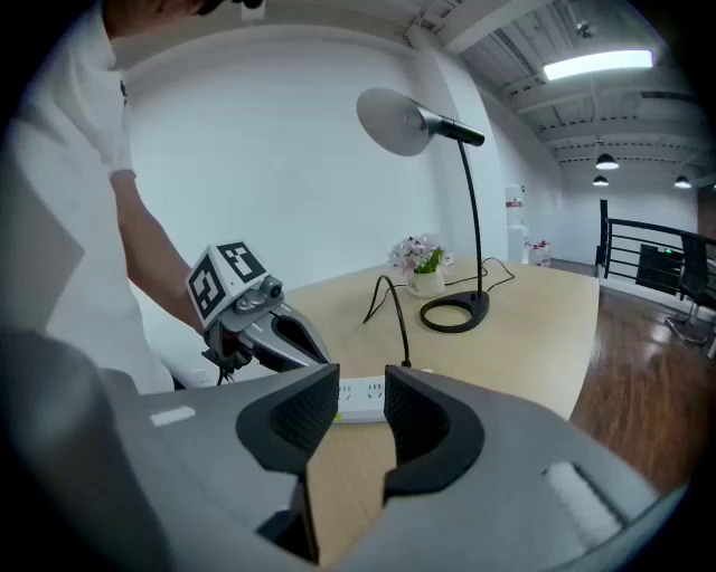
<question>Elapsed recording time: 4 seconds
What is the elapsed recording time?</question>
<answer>The elapsed recording time is 4 seconds.</answer>
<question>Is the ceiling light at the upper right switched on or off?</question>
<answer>Switched on</answer>
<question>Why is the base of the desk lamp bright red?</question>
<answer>The base of the desk lamp is black, not bright red.</answer>
<question>Order the spot at pixel (356, 373) and the spot at pixel (355, 315) by distance to the camera: which is closest?</question>
<answer>spot at pixel (356, 373)</answer>
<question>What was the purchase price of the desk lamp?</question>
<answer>The photo does not show what the desk lamp cost, so I cannot tell.</answer>
